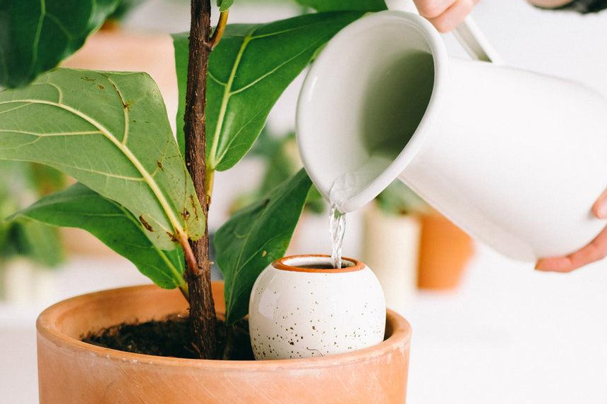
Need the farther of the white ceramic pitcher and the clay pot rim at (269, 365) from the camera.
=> The white ceramic pitcher.
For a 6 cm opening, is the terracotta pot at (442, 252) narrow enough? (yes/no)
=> No.
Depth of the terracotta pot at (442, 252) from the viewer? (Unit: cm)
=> 148.3 cm.
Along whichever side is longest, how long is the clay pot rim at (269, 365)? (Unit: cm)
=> 21.8 cm.
